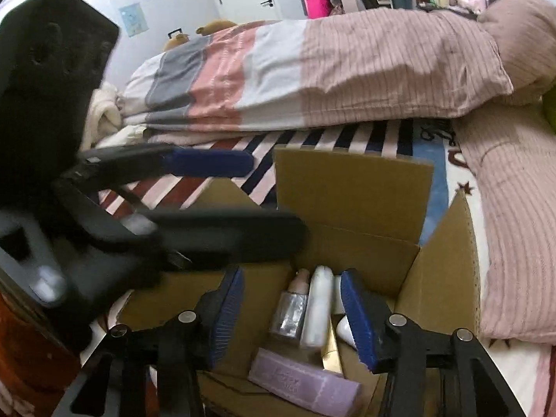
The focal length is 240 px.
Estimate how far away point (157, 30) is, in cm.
177.3
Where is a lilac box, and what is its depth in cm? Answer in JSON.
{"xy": [304, 382], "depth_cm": 16.7}
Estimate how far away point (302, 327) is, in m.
0.220
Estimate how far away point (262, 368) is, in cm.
19.1
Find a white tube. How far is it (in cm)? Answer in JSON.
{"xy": [318, 313], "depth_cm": 21.5}
